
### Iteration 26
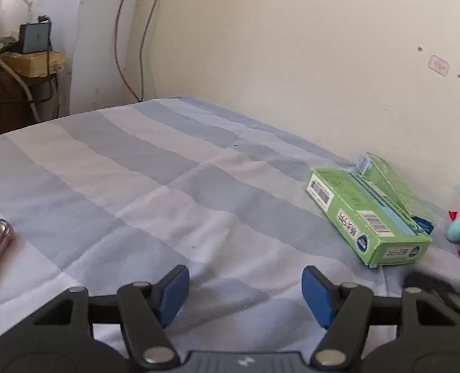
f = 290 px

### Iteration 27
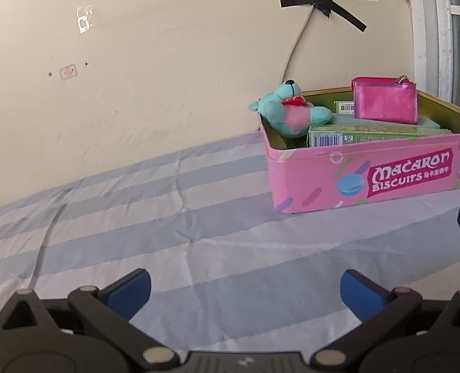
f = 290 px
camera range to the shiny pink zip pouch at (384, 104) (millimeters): 349
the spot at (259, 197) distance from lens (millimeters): 325
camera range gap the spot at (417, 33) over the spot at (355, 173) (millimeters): 227
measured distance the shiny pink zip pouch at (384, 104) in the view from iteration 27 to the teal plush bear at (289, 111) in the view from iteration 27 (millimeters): 140
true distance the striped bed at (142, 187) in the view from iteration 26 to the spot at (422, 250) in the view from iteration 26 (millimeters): 245
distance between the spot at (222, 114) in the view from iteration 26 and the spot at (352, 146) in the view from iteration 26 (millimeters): 215
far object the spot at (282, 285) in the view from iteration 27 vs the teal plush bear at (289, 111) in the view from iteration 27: teal plush bear at (289, 111) in the view from iteration 27
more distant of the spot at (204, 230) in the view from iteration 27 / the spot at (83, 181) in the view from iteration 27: spot at (83, 181) in the view from iteration 27
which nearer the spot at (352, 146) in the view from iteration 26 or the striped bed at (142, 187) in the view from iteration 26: striped bed at (142, 187) in the view from iteration 26
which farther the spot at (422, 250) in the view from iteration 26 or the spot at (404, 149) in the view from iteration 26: spot at (404, 149) in the view from iteration 26
